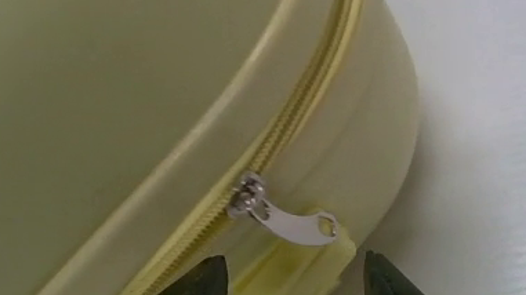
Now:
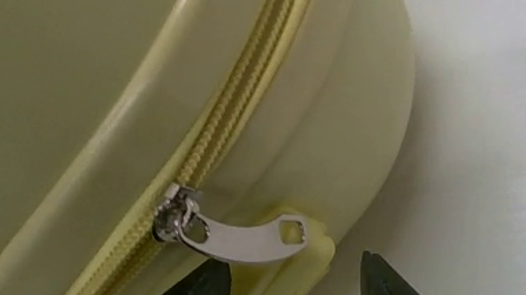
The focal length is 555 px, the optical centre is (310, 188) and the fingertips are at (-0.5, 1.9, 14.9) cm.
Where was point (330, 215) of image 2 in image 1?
[350, 224]
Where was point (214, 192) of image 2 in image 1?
[272, 184]
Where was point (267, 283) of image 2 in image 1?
[303, 270]
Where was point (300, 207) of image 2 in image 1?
[329, 211]
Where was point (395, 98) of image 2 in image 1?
[406, 126]
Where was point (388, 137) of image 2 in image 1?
[399, 159]
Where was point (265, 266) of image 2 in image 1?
[305, 251]
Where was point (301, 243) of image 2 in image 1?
[333, 236]
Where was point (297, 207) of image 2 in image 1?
[327, 210]
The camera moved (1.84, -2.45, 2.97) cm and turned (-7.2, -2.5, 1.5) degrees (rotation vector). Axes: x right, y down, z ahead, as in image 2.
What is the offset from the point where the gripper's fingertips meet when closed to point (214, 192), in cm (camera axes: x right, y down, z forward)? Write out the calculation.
In image 1: (272, 184)
Lens distortion: small
Without the rotation = (272, 184) rotated by (7.2, 2.5, -1.5) degrees = (295, 115)
Shift in x = 295 - 214 = 81 px
Pixels from centre = 295 - 310 = -15 px
Depth = (focal length * move right - pixels from centre * move ahead) / shift = (555 * 1.84 - (-15) * 2.97) / 81 = (1021.2 - (-44.55)) / 81 = 1065.75 / 81 = 13.2 cm
Right of the camera = (x - centre x) * depth / focal length = (214 - 310) * 13.2 / 555 = -2.3 cm
Down from the camera = (y - centre y) * depth / focal length = (192 - 188) * 13.2 / 555 = 0.1 cm
From the fingertips = (right, down, depth) - fingertips = (-2.3, 0.1, 13.2) - (-0.5, 1.9, 14.9) = (-1.8, -1.8, -1.7) cm
Is that point where the fingertips would close? no
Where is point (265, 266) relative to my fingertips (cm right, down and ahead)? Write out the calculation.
In image 1: (305, 251)
Lens distortion: small
Without the rotation = (305, 251) rotated by (7.2, 2.5, -1.5) degrees = (330, 181)
Shift in y = 181 - 266 = -85 px
Pixels from centre = 181 - 188 = -7 px
Depth = (focal length * move down - pixels from centre * move ahead) / shift = (555 * (-2.45) - (-7) * 2.97) / (-85) = (-1359.75 - (-20.79)) / (-85) = -1338.96 / (-85) = 15.8 cm
Right of the camera = (x - centre x) * depth / focal length = (265 - 310) * 15.8 / 555 = -1.3 cm
Down from the camera = (y - centre y) * depth / focal length = (266 - 188) * 15.8 / 555 = 2.2 cm
From the fingertips = (right, down, depth) - fingertips = (-1.3, 2.2, 15.8) - (-0.5, 1.9, 14.9) = (-0.8, 0.3, 0.9) cm
Is that point where the fingertips would close? yes
